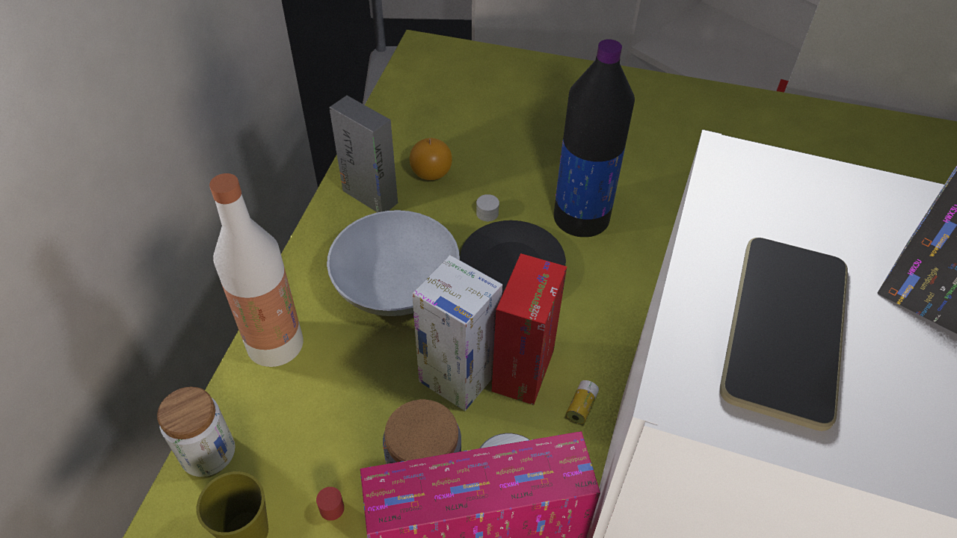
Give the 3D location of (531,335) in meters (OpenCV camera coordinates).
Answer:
(0.060, 0.077, 0.912)

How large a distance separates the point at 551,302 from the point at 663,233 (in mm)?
386

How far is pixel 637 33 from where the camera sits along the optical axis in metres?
1.951

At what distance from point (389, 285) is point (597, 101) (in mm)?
387

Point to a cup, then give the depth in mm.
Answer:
(233, 506), 908 mm

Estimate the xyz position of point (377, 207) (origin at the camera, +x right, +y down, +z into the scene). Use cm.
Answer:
(-15.5, -9.5, 122.7)

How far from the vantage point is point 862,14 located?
1.357 m

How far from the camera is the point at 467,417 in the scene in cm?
101.2

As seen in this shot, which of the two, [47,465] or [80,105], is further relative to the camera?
[47,465]

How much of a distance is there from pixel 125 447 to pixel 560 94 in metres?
0.982

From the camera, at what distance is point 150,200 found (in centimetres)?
129.3

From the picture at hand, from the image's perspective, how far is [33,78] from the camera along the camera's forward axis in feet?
3.245

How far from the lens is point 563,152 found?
112.7cm

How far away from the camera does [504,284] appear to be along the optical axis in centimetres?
114.6

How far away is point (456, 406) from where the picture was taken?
1021 mm

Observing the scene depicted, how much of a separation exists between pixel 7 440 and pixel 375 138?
2.125 feet

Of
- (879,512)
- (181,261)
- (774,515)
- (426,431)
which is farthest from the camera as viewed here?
(181,261)

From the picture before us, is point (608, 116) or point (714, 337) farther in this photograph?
point (608, 116)
